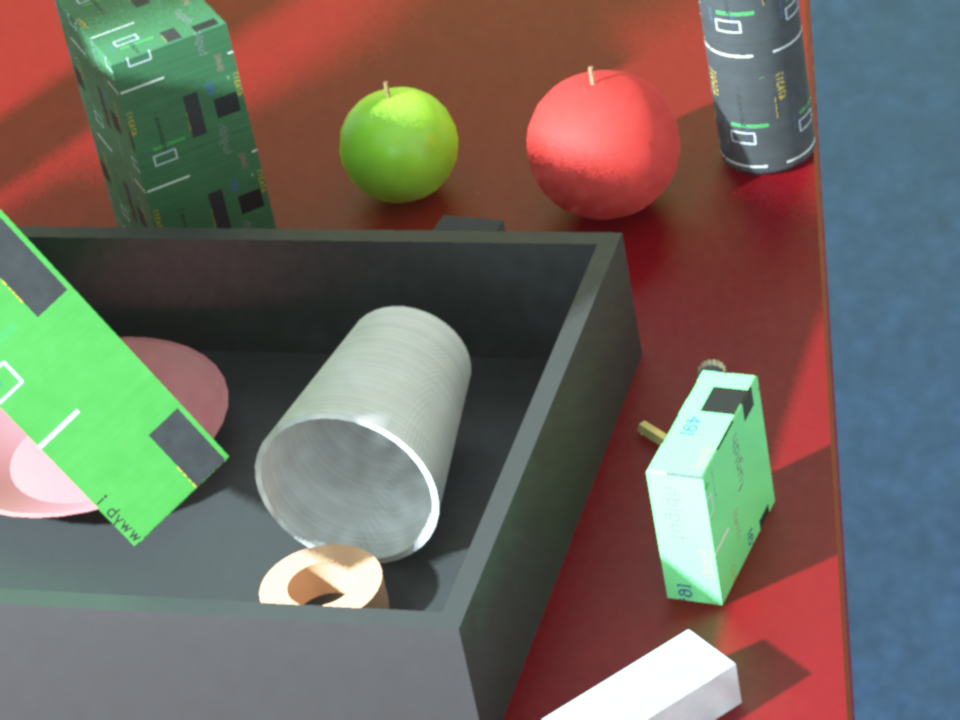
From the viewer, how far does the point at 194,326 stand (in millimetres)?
1592

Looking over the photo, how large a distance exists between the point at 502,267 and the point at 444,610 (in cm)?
28.4

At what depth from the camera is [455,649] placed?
1.272 meters

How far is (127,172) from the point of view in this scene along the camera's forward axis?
1.630 metres

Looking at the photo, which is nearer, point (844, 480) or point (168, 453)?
point (168, 453)

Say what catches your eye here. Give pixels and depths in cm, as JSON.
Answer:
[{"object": "box", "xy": [166, 113], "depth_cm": 158.8}]

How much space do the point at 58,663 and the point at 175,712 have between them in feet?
0.187

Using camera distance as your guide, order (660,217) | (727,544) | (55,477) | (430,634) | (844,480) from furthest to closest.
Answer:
(844,480)
(660,217)
(55,477)
(727,544)
(430,634)

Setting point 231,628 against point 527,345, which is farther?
point 527,345

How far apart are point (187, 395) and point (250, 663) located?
0.878 ft

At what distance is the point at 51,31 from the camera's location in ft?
6.365

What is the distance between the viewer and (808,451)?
1446 mm

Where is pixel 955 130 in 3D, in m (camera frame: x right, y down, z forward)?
(0.510, -0.246, 3.218)

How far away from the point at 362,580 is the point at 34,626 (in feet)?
0.506

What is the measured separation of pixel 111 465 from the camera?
1314 millimetres

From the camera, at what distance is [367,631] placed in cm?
127.9

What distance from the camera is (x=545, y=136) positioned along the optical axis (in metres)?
1.609

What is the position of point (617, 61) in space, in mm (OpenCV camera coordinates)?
(82, -178, 1785)
